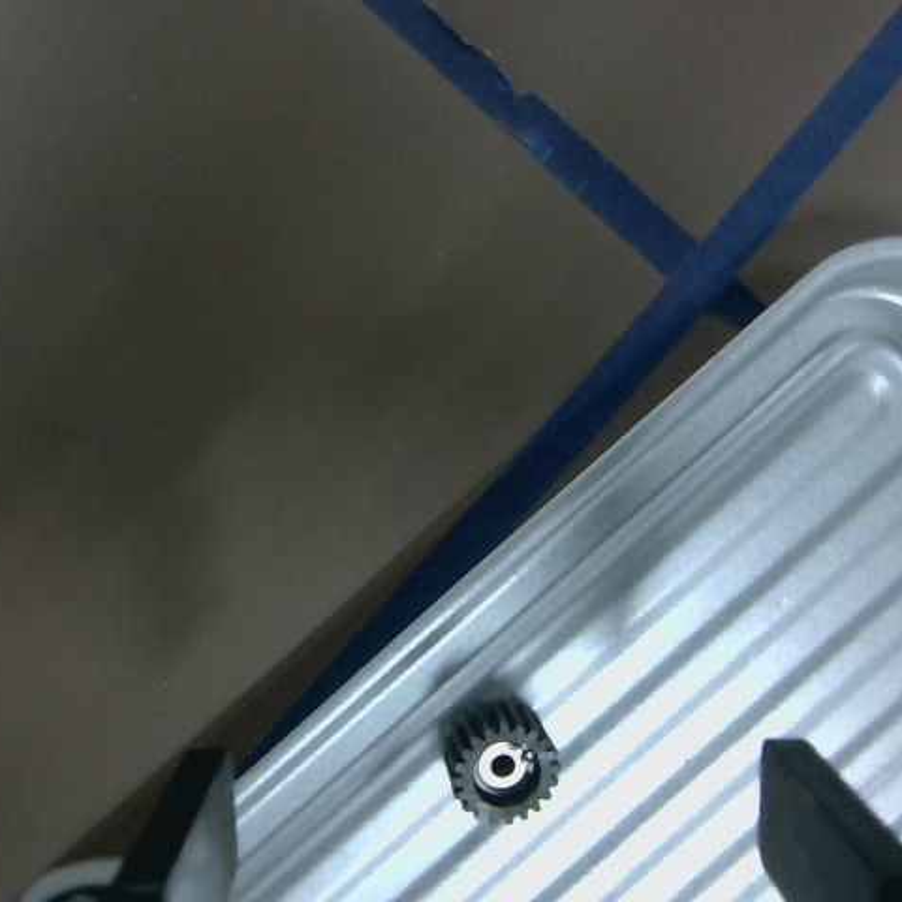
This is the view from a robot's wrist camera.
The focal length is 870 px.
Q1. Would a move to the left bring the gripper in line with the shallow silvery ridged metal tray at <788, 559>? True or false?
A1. False.

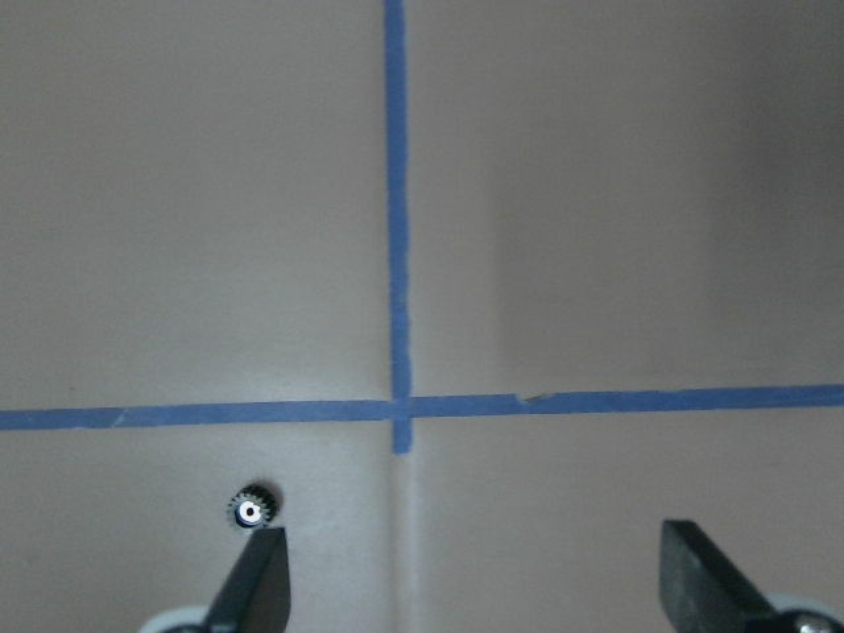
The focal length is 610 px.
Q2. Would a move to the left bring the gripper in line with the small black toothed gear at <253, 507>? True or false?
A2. True.

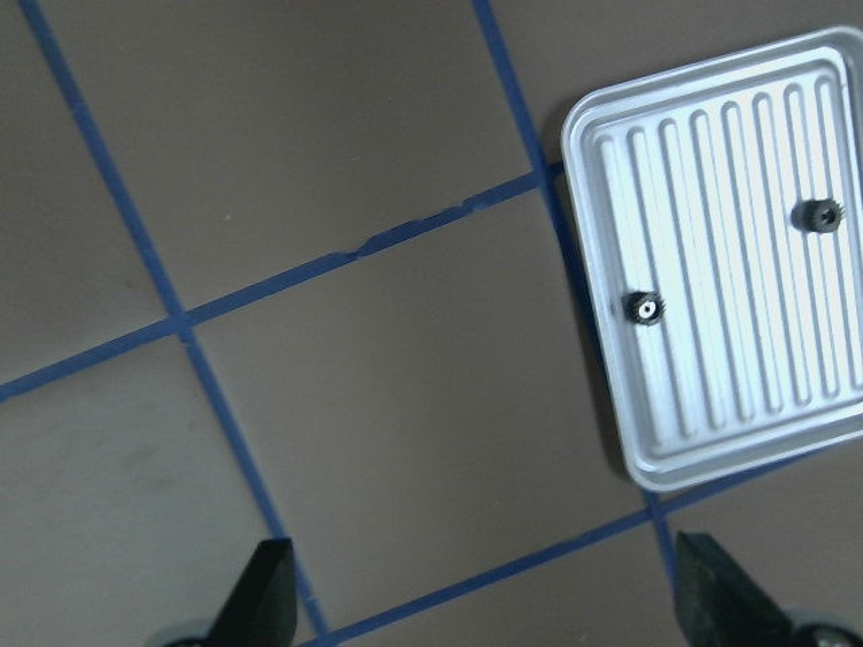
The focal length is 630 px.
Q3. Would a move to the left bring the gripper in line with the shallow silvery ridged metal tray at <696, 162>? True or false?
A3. False.

